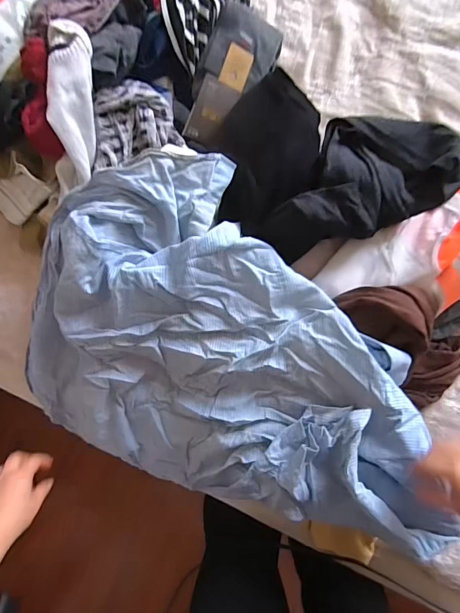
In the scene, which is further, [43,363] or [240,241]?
[43,363]

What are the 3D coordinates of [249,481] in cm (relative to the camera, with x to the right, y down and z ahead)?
(2.6, 23.0, 50.6)

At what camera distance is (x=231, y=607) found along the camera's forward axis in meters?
0.501

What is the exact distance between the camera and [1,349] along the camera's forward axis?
2.070 feet

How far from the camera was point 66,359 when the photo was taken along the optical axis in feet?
1.942

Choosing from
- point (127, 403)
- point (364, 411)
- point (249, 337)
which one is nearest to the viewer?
point (364, 411)

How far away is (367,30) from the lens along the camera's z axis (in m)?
0.566

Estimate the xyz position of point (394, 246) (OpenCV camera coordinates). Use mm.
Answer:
(216, -79, 504)

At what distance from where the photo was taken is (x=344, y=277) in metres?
0.529

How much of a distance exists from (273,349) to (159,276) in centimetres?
17.2

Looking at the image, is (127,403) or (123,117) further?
(127,403)

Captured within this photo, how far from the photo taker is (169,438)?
574 mm

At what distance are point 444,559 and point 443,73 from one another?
0.689 metres

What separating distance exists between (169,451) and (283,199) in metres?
0.408

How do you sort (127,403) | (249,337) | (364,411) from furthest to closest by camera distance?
(127,403) > (249,337) > (364,411)

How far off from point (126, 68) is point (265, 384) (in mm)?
450

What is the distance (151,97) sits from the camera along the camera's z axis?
511 millimetres

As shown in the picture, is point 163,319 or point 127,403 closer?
point 163,319

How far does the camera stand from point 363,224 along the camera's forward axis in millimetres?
495

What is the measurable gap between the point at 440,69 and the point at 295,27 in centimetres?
21.8

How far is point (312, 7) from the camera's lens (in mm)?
573

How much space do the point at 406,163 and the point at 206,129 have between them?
0.908ft

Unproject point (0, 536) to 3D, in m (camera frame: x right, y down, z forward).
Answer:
(-0.253, 0.255, 0.435)
